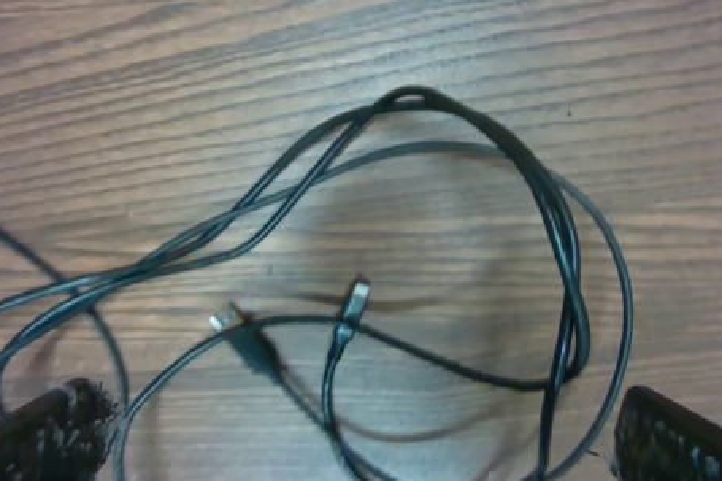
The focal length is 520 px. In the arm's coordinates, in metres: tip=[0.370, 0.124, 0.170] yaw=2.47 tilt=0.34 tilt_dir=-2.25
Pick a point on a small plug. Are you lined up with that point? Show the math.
Small plug: at (249, 342)
Where the gripper would land: (371, 260)
Gap right in the image ≈ -0.064 m
Gap up in the image ≈ -0.043 m
Image right, in the arm's axes = (cos(yaw), sin(yaw)) = (cos(2.47), sin(2.47)) = (-0.783, 0.622)
Image up, in the arm's axes = (-sin(yaw), cos(yaw)) = (-0.622, -0.783)
Move = gap right * image right + gap up * image up = -0.064 * (-0.783, 0.622) + (-0.043) * (-0.622, -0.783) = (0.077, -0.006) m
New position = tip + move = (0.370, 0.124) + (0.077, -0.006) = (0.447, 0.118) m
Distance to move = sqrt(0.077^2 + (-0.006)^2) = 0.077 m
Lined up (within 0.02 m)? 0.077 >= 0.02, so no
